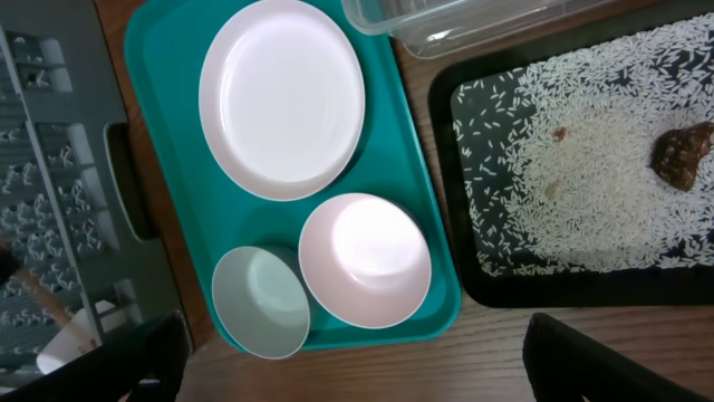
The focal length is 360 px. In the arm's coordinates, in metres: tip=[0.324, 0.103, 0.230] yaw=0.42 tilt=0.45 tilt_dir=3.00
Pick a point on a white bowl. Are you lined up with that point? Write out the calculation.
White bowl: pixel (365, 260)
Going straight down, the gripper lands at: (459, 190)
Offset right in the image: about -0.083 m
Offset up in the image: about -0.073 m
Image right, in the arm's axes = (cos(yaw), sin(yaw)) = (cos(0.42), sin(0.42)) = (0.913, 0.408)
Image up, in the arm's axes = (-sin(yaw), cos(yaw)) = (-0.408, 0.913)
Move = offset right * image right + offset up * image up = -0.083 * (0.913, 0.408) + (-0.073) * (-0.408, 0.913) = (-0.046, -0.101) m
New position = tip + move = (0.324, 0.103) + (-0.046, -0.101) = (0.278, 0.002) m
Length of the move = sqrt((-0.046)^2 + (-0.101)^2) = 0.111 m
Lined up (within 0.02 m)? 0.111 >= 0.02, so no
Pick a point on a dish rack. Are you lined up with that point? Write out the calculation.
Dish rack: pixel (75, 228)
Going straight down, the gripper lands at: (459, 190)
Offset right in the image: about -0.392 m
Offset up in the image: about -0.055 m
Image right, in the arm's axes = (cos(yaw), sin(yaw)) = (cos(0.42), sin(0.42)) = (0.913, 0.408)
Image up, in the arm's axes = (-sin(yaw), cos(yaw)) = (-0.408, 0.913)
Move = offset right * image right + offset up * image up = -0.392 * (0.913, 0.408) + (-0.055) * (-0.408, 0.913) = (-0.335, -0.210) m
New position = tip + move = (0.324, 0.103) + (-0.335, -0.210) = (-0.011, -0.107) m
Length of the move = sqrt((-0.335)^2 + (-0.210)^2) = 0.395 m
Lined up (within 0.02 m)? 0.395 >= 0.02, so no
